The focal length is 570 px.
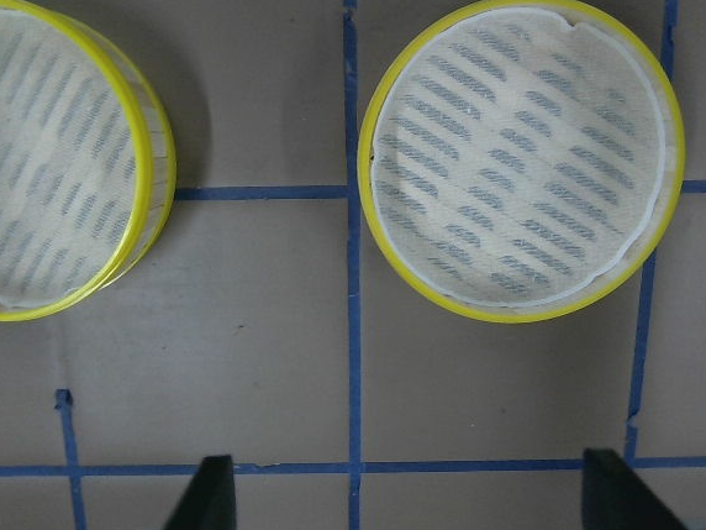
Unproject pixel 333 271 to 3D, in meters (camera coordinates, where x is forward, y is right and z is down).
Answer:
(0.466, -0.015, 0.005)

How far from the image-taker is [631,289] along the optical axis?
0.466m

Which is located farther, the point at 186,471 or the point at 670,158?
the point at 186,471

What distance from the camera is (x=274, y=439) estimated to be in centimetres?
49.8

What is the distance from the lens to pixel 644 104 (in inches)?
15.62

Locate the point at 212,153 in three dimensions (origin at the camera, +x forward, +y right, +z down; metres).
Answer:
(0.447, -0.109, -0.086)

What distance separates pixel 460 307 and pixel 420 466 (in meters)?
0.171

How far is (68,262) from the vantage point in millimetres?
437

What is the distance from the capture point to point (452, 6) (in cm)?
42.3

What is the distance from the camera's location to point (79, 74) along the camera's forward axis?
40.8cm

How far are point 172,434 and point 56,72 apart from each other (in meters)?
0.302

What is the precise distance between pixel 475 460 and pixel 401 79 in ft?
1.060

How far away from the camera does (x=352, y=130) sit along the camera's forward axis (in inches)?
17.44

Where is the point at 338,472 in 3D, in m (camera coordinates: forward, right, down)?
(0.503, -0.012, 0.181)

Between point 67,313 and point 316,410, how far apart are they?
222 mm

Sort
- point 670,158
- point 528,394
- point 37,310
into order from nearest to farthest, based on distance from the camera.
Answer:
point 670,158
point 37,310
point 528,394

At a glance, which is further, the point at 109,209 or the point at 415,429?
the point at 415,429

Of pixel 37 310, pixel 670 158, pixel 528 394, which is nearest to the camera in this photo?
pixel 670 158

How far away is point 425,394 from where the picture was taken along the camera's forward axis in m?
0.487

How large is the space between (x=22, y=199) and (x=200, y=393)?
20.5 cm

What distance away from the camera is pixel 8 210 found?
0.430 metres

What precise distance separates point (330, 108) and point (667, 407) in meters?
0.376

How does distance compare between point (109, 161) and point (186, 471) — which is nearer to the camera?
point (109, 161)
